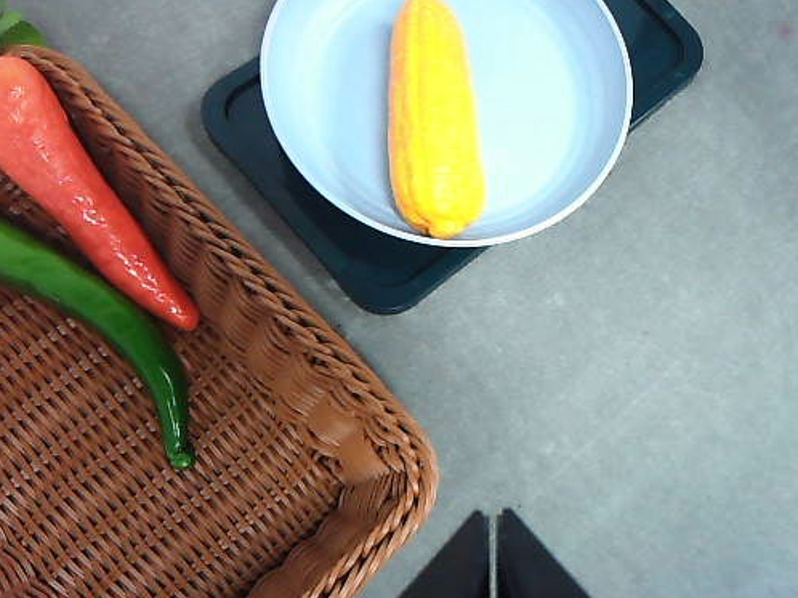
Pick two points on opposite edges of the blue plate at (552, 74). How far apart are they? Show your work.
Actual size ≈ 19.5 cm
Edge pixels: (266, 108), (630, 108)
Apparent size = 630 − 266 = 364 px
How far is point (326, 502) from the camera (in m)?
0.357
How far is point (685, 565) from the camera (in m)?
0.383
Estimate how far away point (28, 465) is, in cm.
34.0
